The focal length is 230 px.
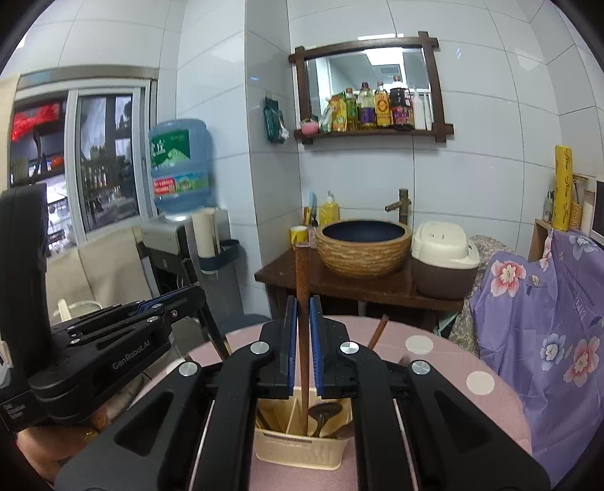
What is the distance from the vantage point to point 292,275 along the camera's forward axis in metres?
0.884

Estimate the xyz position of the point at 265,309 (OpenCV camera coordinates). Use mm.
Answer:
(-178, 313, 1070)

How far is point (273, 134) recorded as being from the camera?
2.925 feet

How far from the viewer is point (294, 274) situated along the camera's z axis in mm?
890

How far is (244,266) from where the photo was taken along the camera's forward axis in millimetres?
1040

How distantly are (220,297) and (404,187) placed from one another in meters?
0.985

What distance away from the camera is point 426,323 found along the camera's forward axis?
0.685 m

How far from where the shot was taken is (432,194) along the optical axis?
3.080 ft

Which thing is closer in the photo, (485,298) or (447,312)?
(485,298)

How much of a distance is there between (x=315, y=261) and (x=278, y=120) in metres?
0.631

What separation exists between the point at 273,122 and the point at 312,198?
453mm

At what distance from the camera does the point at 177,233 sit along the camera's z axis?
750 mm

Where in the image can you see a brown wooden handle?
(302,295)

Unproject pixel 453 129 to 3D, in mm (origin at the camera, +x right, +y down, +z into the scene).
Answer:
(655, -498, 764)

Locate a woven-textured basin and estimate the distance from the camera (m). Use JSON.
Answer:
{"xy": [362, 246], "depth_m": 0.732}

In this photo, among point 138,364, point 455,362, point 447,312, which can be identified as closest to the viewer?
point 138,364

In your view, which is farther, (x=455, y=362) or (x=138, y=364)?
(x=455, y=362)

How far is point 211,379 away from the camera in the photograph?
0.223 ft

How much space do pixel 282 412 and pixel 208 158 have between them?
3.188 feet
